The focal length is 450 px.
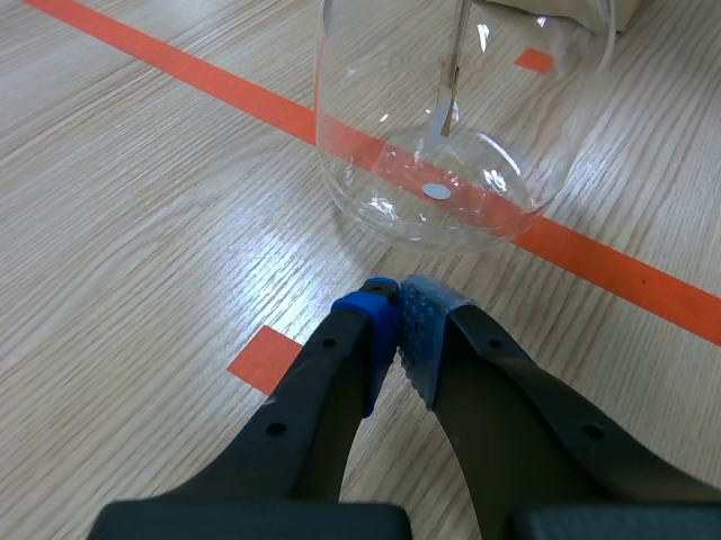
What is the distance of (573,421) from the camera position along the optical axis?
0.222ft

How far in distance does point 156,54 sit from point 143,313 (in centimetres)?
17.2

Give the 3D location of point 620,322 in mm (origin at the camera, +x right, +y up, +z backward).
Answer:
(88, -15, -151)

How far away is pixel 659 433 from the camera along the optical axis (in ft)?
0.428

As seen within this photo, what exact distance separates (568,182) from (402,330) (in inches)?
4.54

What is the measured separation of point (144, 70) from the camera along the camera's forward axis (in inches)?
9.46

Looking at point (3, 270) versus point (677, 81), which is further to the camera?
point (677, 81)

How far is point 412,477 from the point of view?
0.125m

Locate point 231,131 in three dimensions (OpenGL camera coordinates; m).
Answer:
(-0.063, 0.071, -0.210)

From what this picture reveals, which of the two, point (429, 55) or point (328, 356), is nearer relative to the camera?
point (328, 356)

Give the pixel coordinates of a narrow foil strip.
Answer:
[448,100]

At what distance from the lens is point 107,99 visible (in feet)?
0.742

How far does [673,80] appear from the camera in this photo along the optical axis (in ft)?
0.740

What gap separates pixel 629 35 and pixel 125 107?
0.278 metres

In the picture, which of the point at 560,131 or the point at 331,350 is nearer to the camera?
the point at 331,350

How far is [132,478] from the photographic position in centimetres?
12.7

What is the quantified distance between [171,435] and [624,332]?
0.150m

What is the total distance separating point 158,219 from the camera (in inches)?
7.10
